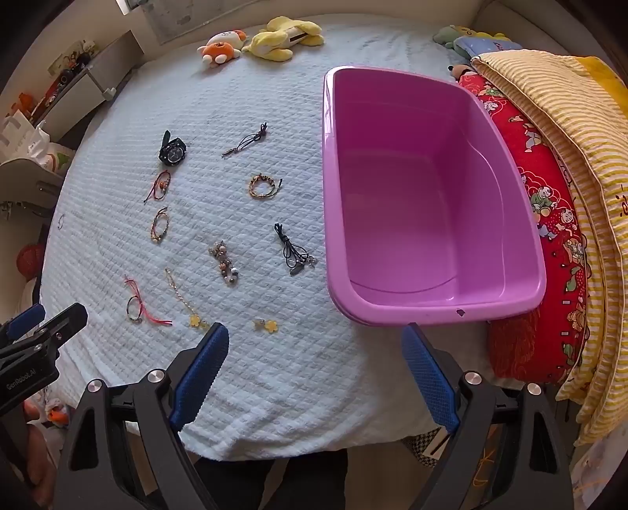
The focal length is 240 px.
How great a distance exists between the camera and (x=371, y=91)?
11.84 inches

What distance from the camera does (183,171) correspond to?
44.9 centimetres

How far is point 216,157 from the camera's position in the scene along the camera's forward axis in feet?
1.478

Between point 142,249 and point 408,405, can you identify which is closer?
point 408,405

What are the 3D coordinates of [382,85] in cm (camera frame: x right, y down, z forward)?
(10.4, -28.5, 28.7)

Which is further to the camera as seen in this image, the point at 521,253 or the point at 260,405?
the point at 260,405

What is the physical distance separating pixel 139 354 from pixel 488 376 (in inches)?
26.00

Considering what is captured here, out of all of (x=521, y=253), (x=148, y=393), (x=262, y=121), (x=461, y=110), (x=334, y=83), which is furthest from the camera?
(x=262, y=121)

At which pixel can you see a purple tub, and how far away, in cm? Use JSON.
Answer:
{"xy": [431, 188], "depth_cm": 41.4}

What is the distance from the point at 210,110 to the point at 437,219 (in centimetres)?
60.4

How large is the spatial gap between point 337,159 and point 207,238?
0.950 feet

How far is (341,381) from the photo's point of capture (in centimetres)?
34.0

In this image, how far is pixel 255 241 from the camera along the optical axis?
399 millimetres

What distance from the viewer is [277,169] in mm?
435

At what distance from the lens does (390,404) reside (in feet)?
1.062

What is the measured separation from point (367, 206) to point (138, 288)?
47.0 cm

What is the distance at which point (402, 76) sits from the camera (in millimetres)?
266

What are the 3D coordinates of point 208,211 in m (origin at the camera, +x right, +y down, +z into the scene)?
(-0.202, -0.107, 0.416)
